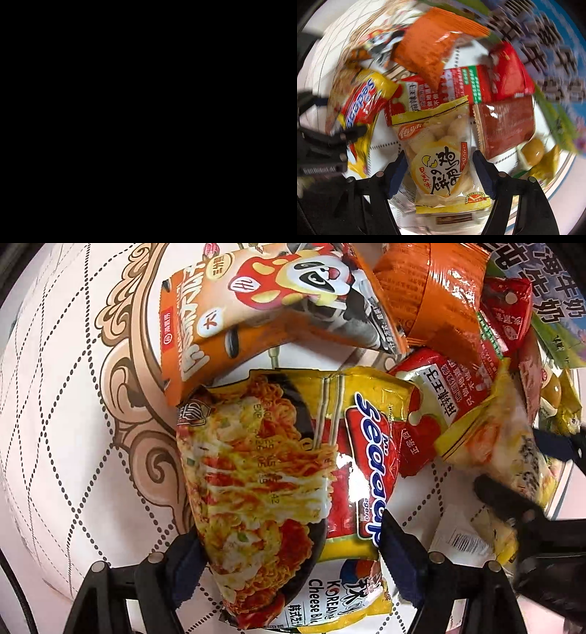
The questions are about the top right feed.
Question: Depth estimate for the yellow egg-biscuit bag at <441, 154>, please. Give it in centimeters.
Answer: 9.6 cm

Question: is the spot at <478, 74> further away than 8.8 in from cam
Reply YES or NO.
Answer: NO

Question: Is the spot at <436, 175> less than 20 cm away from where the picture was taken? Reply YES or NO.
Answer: YES

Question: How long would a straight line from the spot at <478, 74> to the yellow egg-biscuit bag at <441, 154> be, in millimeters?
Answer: 94 mm

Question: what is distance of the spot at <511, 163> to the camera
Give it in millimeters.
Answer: 126 mm

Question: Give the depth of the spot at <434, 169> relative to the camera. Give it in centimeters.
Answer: 9.6 cm

